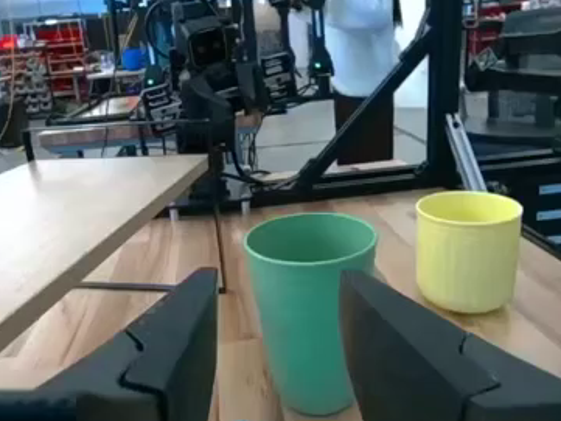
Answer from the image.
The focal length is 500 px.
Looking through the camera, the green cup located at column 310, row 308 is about 300mm away.
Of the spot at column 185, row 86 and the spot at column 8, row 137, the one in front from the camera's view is the spot at column 185, row 86.
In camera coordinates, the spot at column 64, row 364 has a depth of 412mm.
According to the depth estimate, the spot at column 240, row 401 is 358mm from the camera.
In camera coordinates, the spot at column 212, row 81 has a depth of 574mm.
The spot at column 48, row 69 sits 4612mm from the camera.
